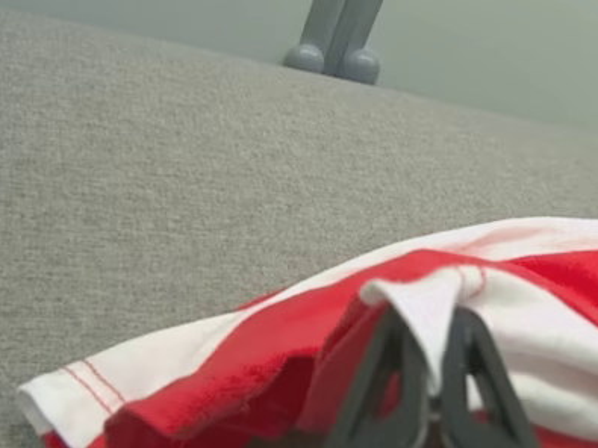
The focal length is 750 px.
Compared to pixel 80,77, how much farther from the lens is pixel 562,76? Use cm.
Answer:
43.6 cm
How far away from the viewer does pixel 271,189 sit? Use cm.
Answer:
28.1 cm
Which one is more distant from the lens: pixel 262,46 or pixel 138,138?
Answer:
pixel 262,46
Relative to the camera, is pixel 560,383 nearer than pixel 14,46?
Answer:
yep
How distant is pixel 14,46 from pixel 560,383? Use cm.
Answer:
24.8 cm
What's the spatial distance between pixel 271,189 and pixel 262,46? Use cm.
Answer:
42.6 cm
